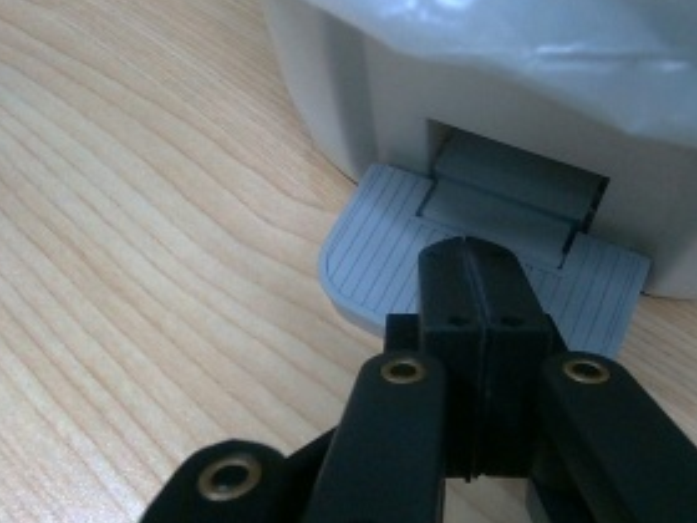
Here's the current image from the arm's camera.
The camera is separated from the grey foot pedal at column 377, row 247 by 12.4 cm.
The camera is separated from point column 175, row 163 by 16.5 cm.
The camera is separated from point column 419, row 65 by 10.2 cm.
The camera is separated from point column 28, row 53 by 20.5 cm.
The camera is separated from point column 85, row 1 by 22.2 cm.
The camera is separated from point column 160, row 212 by 15.4 cm.
